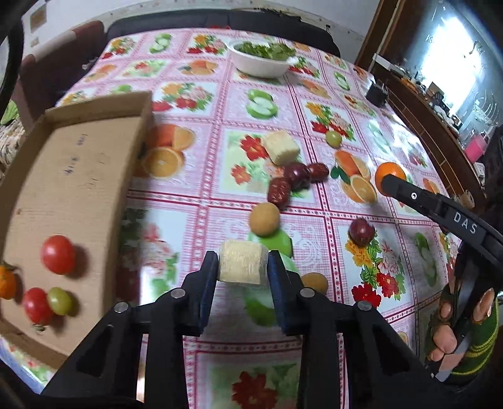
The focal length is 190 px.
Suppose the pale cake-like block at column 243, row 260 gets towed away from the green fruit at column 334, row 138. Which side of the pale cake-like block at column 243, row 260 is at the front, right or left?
left
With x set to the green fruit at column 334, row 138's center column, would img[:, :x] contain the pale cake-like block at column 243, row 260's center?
yes
